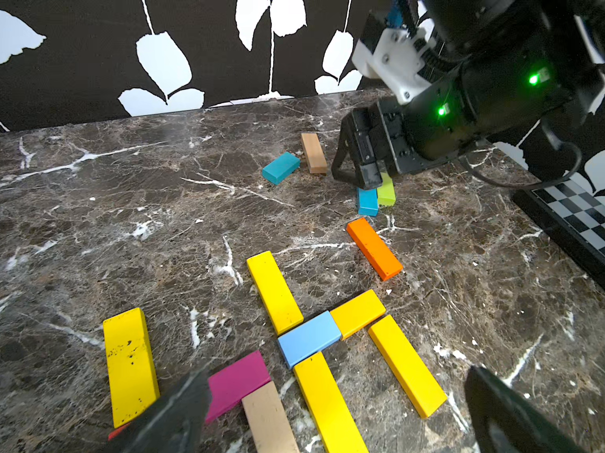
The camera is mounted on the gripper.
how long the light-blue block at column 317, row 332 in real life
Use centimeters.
5.9 centimeters.
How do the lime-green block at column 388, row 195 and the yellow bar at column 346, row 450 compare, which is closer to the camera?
The yellow bar.
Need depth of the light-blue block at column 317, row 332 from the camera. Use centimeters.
27.5 centimeters.
